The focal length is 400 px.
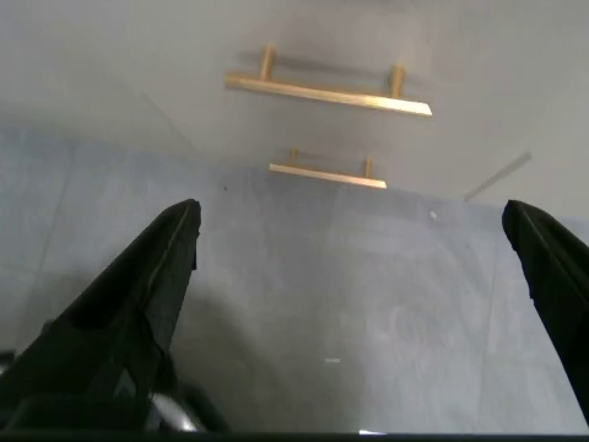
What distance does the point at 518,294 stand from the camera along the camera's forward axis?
0.673 metres

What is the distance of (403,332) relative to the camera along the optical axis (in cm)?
66.5

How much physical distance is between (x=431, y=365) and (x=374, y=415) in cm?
12.3

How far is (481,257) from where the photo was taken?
0.686 metres

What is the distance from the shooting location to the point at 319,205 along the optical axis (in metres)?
0.717

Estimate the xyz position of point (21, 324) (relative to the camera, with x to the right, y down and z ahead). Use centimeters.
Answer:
(-46.5, 17.7, 71.9)

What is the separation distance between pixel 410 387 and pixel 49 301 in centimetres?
62.8

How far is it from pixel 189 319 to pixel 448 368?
441 millimetres

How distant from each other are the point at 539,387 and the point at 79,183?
2.876ft

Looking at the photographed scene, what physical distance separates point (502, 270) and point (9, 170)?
0.920 m

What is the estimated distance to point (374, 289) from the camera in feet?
2.240

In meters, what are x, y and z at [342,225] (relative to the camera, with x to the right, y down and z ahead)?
(0.086, 0.007, 0.708)

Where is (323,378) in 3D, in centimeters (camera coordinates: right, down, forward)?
(4.8, 26.2, 66.6)

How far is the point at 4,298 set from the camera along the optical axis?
2.402 ft

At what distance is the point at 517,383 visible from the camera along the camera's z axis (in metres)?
0.632

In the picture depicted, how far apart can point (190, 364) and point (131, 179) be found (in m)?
0.345

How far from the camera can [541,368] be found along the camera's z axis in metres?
0.637

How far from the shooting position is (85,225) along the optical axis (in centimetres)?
74.5
